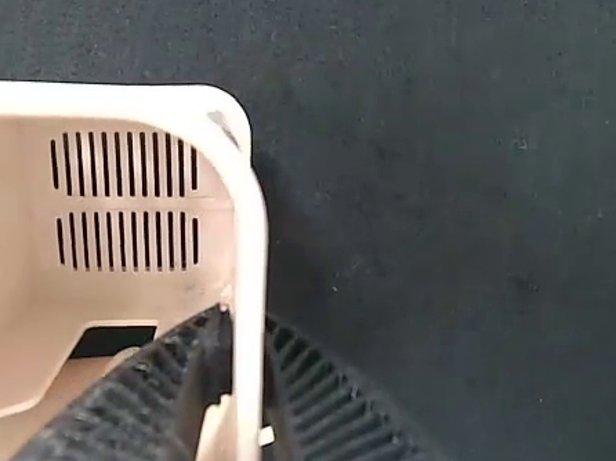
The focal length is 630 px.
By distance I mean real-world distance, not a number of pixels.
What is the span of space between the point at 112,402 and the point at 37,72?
0.625 feet

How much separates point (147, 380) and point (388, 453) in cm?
4.2

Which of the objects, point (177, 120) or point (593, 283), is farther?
point (593, 283)

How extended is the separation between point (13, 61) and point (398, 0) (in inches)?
6.22

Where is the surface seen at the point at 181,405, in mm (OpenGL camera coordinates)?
(-21, -28, -101)

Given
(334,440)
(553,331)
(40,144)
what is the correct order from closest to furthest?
(334,440), (40,144), (553,331)

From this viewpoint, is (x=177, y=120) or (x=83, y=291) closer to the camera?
(x=177, y=120)

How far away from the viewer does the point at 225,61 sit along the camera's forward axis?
254 mm

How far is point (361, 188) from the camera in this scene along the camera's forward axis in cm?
25.1

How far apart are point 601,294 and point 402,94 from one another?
4.36 inches

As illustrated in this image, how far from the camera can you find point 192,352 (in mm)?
114

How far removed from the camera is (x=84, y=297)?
0.218 meters

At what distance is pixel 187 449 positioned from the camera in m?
0.101

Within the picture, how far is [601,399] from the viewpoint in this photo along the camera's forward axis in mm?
247

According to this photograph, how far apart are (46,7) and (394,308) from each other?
0.604 feet

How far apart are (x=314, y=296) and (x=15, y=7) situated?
16.6 centimetres

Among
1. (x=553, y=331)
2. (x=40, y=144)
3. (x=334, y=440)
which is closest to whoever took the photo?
(x=334, y=440)

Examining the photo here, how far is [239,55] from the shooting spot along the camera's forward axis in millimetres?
255

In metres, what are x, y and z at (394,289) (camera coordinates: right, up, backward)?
(0.034, -0.023, -0.246)

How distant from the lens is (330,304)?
0.798 ft

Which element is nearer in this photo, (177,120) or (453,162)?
(177,120)

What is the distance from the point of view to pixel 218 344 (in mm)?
120

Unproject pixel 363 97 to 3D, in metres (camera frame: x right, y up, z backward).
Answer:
(0.023, 0.054, -0.256)
